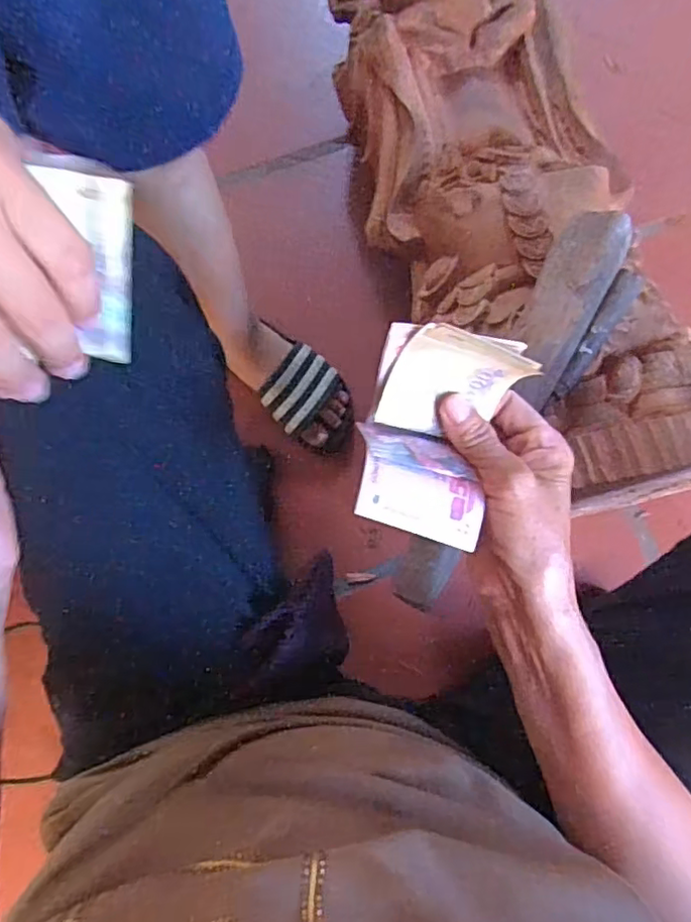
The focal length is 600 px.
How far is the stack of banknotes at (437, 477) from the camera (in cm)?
30.0
